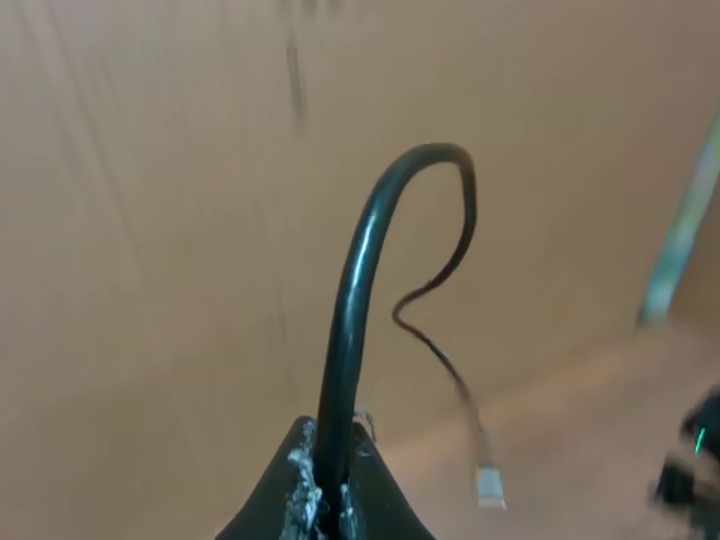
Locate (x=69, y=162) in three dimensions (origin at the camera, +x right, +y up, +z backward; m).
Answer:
(-0.239, 0.088, -0.387)

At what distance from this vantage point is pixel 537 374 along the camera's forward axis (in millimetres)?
871

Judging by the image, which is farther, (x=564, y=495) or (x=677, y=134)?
(x=677, y=134)

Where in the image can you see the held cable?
[357, 255]

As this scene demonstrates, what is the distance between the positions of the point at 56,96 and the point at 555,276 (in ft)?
2.247

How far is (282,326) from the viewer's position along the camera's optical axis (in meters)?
0.568

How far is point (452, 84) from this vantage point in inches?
20.41

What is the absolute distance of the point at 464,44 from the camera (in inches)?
19.72

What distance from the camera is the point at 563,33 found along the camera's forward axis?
0.554 m

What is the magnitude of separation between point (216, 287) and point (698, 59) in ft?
2.310

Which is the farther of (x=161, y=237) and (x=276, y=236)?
(x=276, y=236)

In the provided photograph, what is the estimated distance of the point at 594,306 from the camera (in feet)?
2.811

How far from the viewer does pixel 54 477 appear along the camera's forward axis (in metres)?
0.516

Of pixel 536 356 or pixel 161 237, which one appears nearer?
pixel 161 237

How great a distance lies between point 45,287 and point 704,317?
1041 millimetres

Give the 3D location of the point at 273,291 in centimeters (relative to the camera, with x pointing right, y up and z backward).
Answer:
(-9.7, -2.4, -54.0)

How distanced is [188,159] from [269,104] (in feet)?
0.291

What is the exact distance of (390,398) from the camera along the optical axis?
715mm
